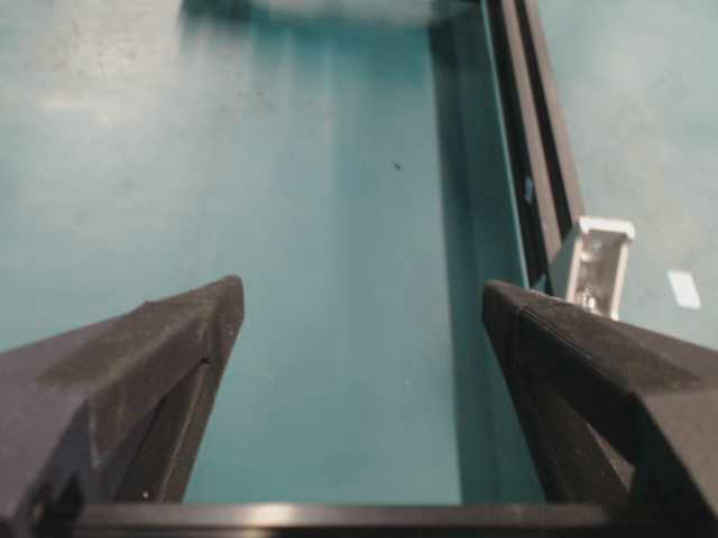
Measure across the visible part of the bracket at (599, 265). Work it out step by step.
Actual size ≈ 2.2 cm
Opposite edges: (556, 256), (624, 270)
Size in the image = √((624 - 556)² + (270 - 256)²) = 69 px
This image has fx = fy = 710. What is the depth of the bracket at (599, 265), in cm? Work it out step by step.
Depth = focal length · actual size / size in the image = 710 · 2.2 / 69 = 22.6 cm
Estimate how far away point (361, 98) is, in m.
0.352
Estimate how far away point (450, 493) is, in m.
0.235
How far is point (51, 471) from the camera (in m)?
0.089
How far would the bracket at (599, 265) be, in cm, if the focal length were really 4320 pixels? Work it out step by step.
Depth = focal length · actual size / size in the image = 4320 · 2.2 / 69 = 137.7 cm
